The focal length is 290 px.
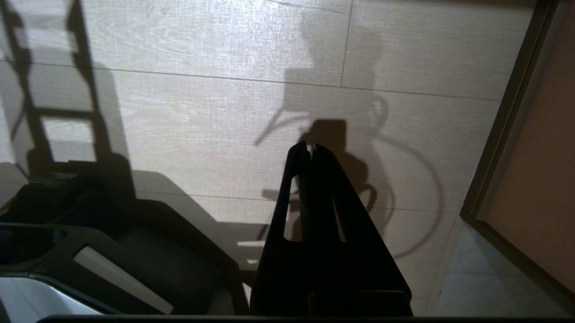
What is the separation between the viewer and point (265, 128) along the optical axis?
0.453 metres

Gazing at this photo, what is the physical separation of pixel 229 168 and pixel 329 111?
0.184 metres

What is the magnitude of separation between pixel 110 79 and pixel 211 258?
1.127 feet

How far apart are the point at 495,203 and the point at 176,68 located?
0.529 meters

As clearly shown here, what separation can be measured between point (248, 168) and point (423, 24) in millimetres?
333

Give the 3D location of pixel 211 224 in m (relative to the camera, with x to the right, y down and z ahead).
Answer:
(-0.136, 0.111, 0.514)

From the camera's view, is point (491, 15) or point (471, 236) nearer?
point (491, 15)

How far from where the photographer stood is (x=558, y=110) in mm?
365

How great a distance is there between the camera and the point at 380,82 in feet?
1.408

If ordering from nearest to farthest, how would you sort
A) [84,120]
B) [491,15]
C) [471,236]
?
[491,15], [84,120], [471,236]

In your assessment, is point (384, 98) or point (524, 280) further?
point (524, 280)

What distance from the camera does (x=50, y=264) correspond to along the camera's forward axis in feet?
0.856

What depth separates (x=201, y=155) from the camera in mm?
468

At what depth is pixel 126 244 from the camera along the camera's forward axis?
41.3 cm

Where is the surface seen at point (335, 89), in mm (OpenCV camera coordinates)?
(69, -107, 432)

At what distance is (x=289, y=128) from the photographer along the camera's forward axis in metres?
0.453

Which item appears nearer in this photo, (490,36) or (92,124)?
(490,36)

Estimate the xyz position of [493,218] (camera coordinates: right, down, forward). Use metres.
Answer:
(0.324, 0.090, 0.454)

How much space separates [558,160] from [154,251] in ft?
1.825

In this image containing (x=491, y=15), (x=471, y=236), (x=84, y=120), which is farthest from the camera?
(x=471, y=236)

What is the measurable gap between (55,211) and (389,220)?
499 millimetres

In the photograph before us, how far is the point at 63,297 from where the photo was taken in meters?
0.254

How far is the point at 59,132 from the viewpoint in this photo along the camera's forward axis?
452mm
